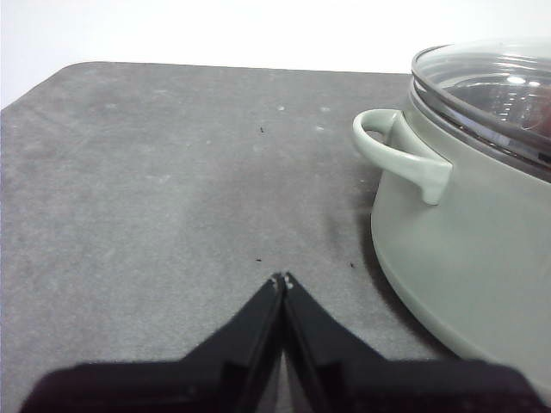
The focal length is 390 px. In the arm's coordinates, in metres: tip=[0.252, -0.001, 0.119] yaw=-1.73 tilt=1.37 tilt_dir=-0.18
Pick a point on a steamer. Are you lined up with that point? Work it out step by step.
Steamer: at (465, 233)
Spot straight below the gripper: below the picture
Error right in the picture ≈ 0.090 m
Error up in the picture ≈ 0.056 m
Picture right, in the arm's axes = (cos(yaw), sin(yaw)) = (cos(-1.73), sin(-1.73)) = (-0.159, -0.987)
Picture up, in the arm's axes = (-sin(yaw), cos(yaw)) = (0.987, -0.159)
Move = error right * picture right + error up * picture up = 0.090 * (-0.159, -0.987) + 0.056 * (0.987, -0.159) = (0.041, -0.098) m
Goal = tip + move = (0.252, -0.001) + (0.041, -0.098) = (0.293, -0.099) m
Length of the move = sqrt(0.041^2 + (-0.098)^2) = 0.106 m
Lined up (within 0.02 m)? 0.106 >= 0.02, so no
